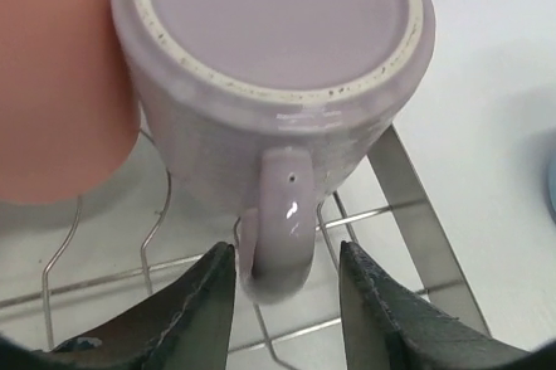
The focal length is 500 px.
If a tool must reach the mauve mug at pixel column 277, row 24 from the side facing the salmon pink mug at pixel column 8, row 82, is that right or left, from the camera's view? Left.
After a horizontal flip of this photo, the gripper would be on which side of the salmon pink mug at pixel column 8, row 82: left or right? Left.
